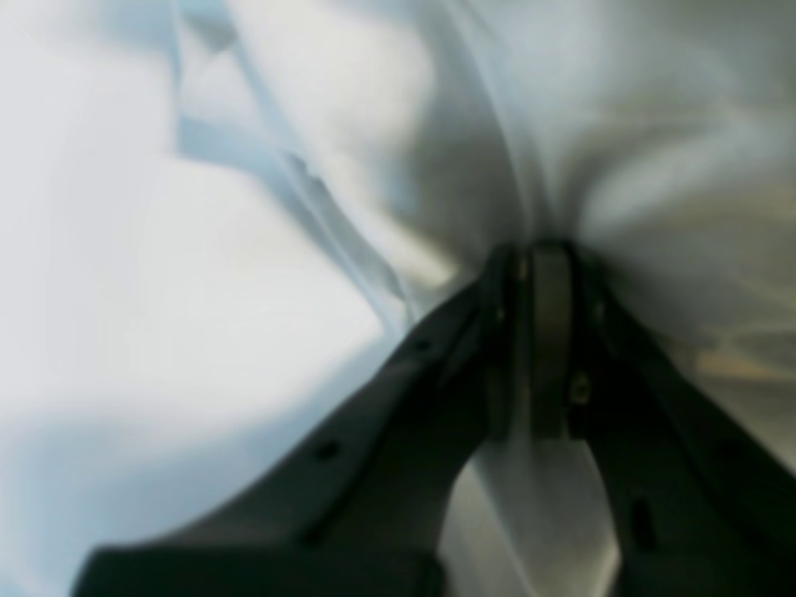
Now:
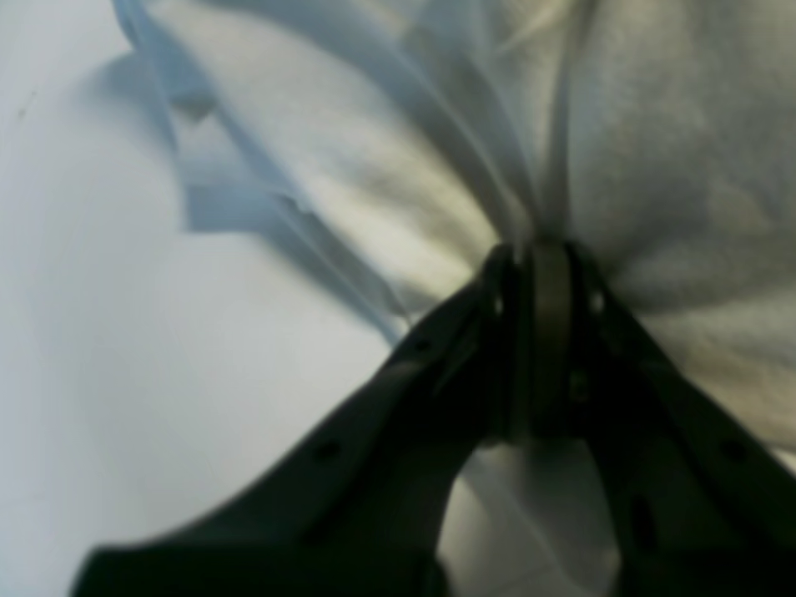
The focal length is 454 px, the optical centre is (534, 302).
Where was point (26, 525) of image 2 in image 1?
out of view
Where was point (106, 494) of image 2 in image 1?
out of view
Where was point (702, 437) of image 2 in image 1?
on the gripper
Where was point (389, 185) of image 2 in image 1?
hidden
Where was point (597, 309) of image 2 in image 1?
on the gripper
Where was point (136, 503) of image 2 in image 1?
out of view
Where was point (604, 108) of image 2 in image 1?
hidden
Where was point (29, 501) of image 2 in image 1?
out of view
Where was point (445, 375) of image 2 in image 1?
on the gripper
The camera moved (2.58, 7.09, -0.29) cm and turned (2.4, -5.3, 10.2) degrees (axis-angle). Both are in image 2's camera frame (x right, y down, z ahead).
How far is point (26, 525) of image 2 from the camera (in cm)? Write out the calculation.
Same point in image 1: out of view, so can't triangulate
Depth ≈ 12.3 cm
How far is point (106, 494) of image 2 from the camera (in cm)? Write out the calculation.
Same point in image 1: out of view, so can't triangulate
Depth ≈ 12.5 cm
